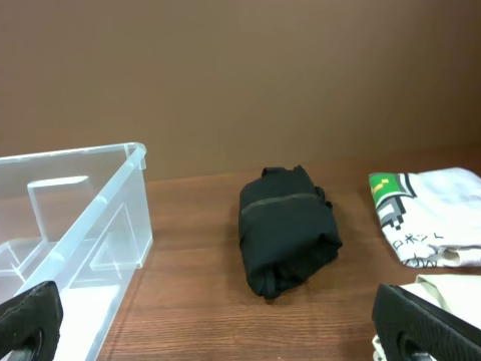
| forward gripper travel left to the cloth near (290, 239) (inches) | 7.7 |
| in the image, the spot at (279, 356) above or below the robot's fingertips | below |
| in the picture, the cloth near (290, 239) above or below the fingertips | above |
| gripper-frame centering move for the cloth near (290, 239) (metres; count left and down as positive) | [-0.062, 0.115] |
